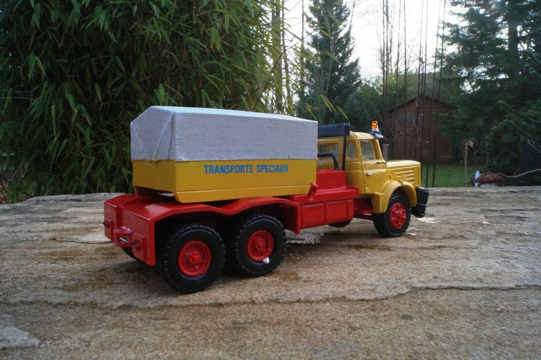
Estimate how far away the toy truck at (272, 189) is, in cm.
25.7
